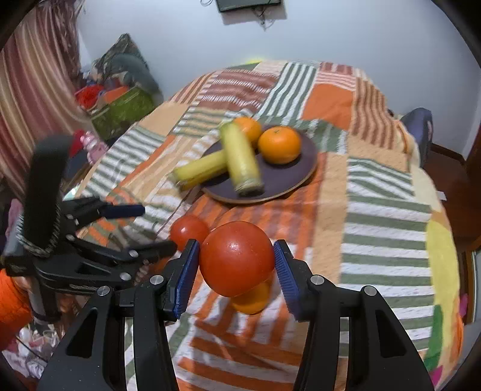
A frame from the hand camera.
depth order the dark purple plate located at <281, 180> vs the tomato located at <236, 261> - farther: the dark purple plate
the tomato located at <236, 261> real width: 4.6 cm
